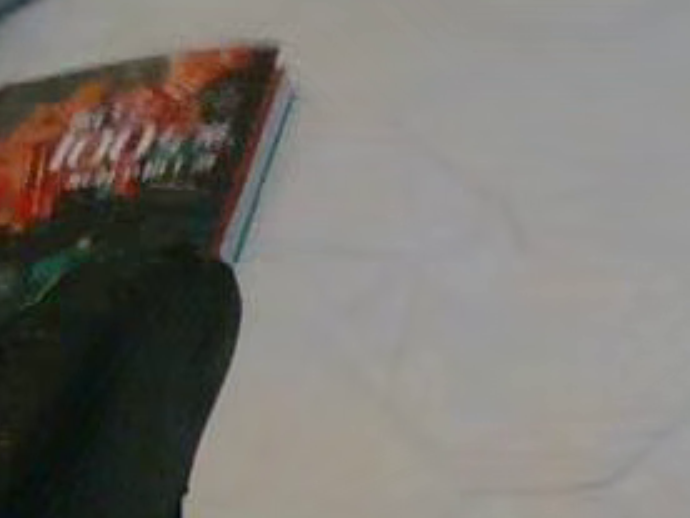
please estimate depth for point (338,253)
(Unit: inches) Number only. 15.2
Camera distance of point (496,228), in inches? Number only. 15.1
Point (286,356) — depth, in inches? Number only. 13.8
Which is nearest the camera out of point (403,48) and point (133,191)? point (133,191)
Which is the more distant of point (51,61) and point (688,36)? point (51,61)
How far is it from point (403,48) over to point (338,253), in inches? Number only. 6.2
